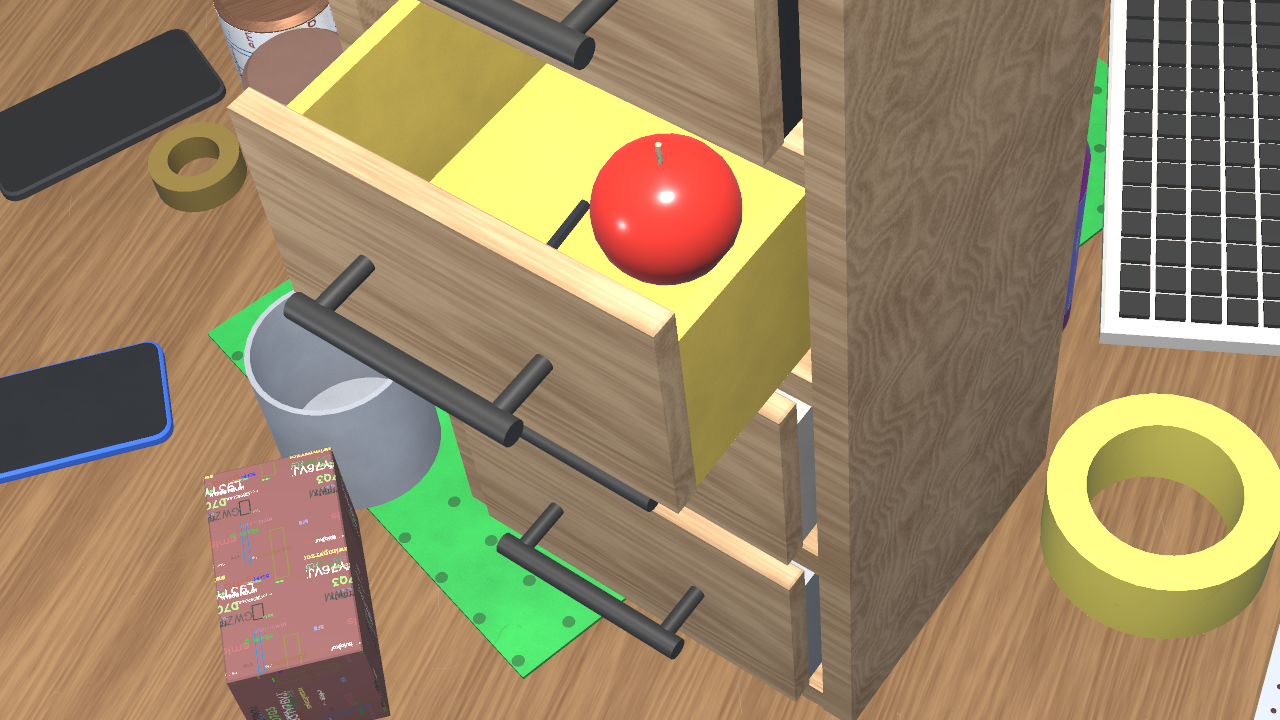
1. Measure the phone located at [103, 112] to the box located at [294, 592], straight line. Report lengths in cm.
43.0cm
2. distance from camera to the phone located at [103, 112]? Report lengths in cm.
127.6cm
3. Which is nearer to us in this shot, the spot at pixel [414, 101] or the spot at pixel [1240, 551]?
the spot at pixel [414, 101]
4. Is the box located at [294, 592] at less than 75cm from the camera?
no
5. Checking: how far is the spot at pixel [1059, 503] from my camera right now? Report lengths in cm.
100.2cm
6. how far away is the spot at pixel [1016, 505] from the camera in this shot
Report lengths in cm.
106.0cm
7. How far off is the spot at pixel [277, 93] from whoever took this picture? Report lengths in cm.
110.9cm
8. Find the distance between the spot at pixel [896, 555] and the camera. Report lengths in cm.
92.0cm
